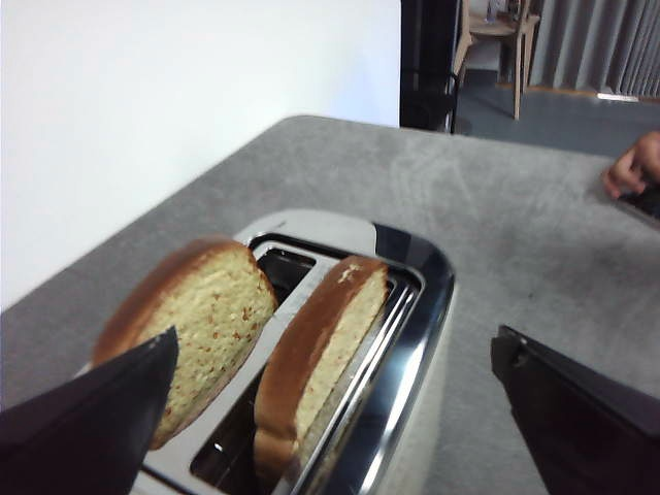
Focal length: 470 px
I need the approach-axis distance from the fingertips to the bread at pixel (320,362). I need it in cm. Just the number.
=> 4.7
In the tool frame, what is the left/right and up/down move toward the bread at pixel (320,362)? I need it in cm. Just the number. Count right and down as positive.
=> -0.7, 3.9
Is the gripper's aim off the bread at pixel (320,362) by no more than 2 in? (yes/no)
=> yes
